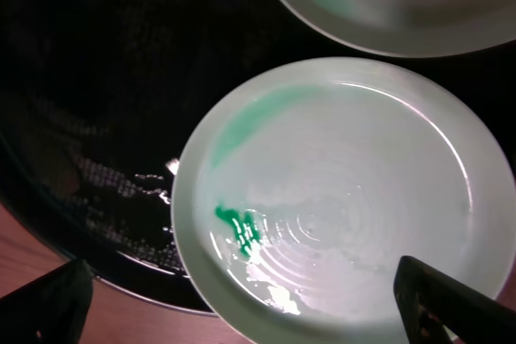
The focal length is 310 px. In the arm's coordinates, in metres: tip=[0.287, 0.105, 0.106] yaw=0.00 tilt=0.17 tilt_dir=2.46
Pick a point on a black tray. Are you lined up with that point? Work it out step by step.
Black tray: at (78, 115)
Going straight down, the gripper lands at: (259, 173)
Offset right in the picture ≈ -0.124 m
Offset up in the picture ≈ 0.032 m
Picture right, in the arm's axes = (cos(yaw), sin(yaw)) = (cos(0.00), sin(0.00)) = (1.000, 0.000)
Picture up, in the arm's axes = (-sin(yaw), cos(yaw)) = (0.000, 1.000)
Move = offset right × picture right + offset up × picture up = -0.124 × (1.000, 0.000) + 0.032 × (0.000, 1.000) = (-0.124, 0.032) m
Goal = tip + move = (0.287, 0.105) + (-0.124, 0.032) = (0.163, 0.137) m
Distance to move = √((-0.124)² + 0.032²) = 0.128 m
Lined up (within 0.02 m)? 0.128 ≥ 0.02, so no
